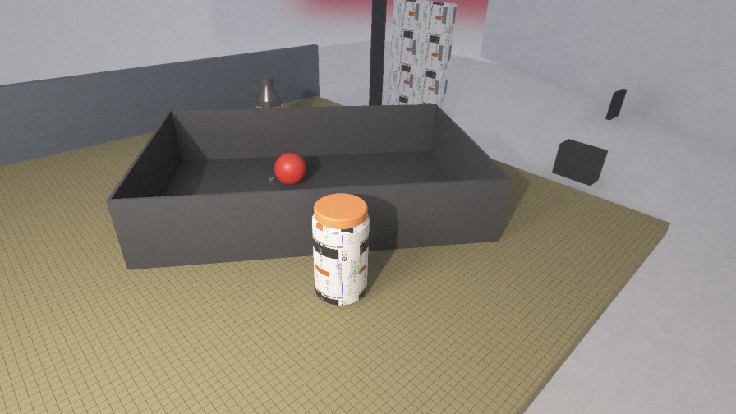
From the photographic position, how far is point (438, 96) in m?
2.81

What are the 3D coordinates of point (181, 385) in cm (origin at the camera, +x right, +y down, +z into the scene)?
(-20.9, 20.0, 48.6)

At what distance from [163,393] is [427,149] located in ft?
2.60

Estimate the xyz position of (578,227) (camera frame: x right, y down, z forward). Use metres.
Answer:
(0.388, 0.039, 0.798)

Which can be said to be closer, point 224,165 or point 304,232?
point 304,232

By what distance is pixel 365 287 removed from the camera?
61.0 centimetres

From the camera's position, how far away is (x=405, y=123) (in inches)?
40.84

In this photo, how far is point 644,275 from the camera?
1864 millimetres

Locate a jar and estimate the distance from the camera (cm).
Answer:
[340, 248], 54.7 cm

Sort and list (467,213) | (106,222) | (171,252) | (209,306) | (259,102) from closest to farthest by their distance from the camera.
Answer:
(209,306)
(171,252)
(467,213)
(106,222)
(259,102)

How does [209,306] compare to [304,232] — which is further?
[304,232]

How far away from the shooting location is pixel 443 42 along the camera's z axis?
8.687 feet

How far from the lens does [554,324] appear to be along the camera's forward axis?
58.5 centimetres

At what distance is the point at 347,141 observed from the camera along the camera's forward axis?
103.6cm

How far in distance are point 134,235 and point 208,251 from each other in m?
0.10

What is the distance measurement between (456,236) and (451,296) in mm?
135

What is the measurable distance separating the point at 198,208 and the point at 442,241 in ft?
1.28

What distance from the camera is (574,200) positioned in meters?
0.89
